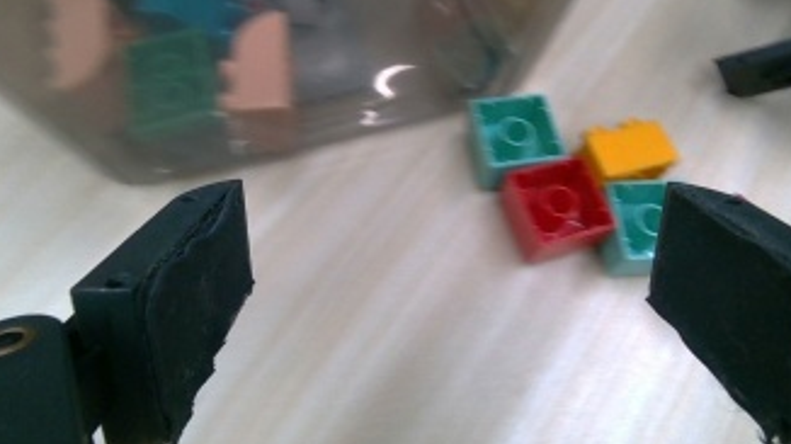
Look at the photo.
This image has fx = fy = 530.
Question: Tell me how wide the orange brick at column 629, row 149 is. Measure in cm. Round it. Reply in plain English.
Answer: My estimate is 3 cm.

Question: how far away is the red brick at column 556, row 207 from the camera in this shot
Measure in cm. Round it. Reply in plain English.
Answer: Its depth is about 21 cm.

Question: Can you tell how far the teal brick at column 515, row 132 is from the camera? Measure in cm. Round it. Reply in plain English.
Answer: It's about 22 cm away.

